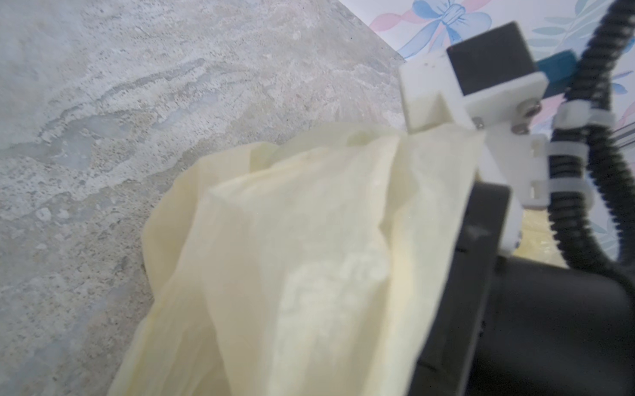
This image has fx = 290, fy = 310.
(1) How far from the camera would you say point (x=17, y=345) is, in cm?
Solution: 9.5 centimeters
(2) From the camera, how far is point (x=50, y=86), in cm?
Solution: 14.5 centimeters
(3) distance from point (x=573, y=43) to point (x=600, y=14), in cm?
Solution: 4.3 centimeters
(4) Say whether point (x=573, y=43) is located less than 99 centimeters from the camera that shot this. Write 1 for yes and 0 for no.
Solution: 1
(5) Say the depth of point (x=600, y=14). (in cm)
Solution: 55.2 centimeters
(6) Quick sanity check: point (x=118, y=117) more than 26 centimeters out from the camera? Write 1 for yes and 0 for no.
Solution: 0
